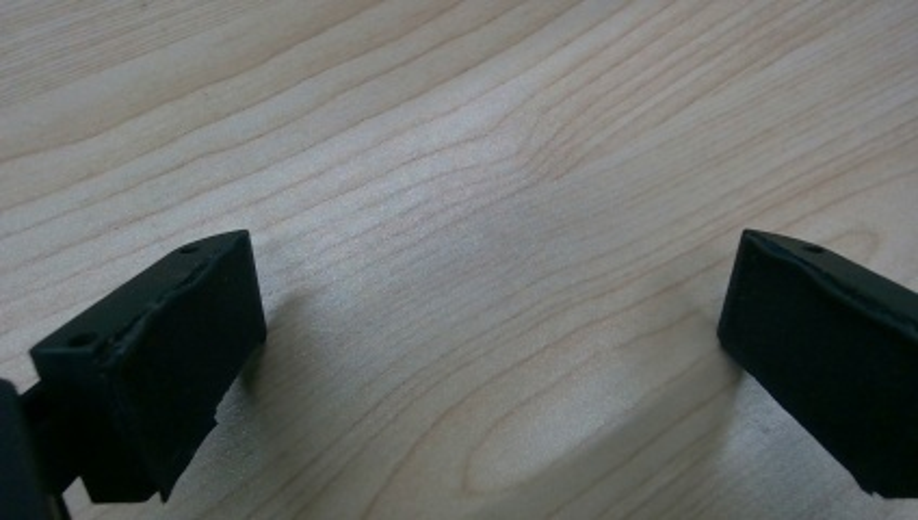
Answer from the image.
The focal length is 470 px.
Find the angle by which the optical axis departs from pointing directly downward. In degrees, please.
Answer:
21
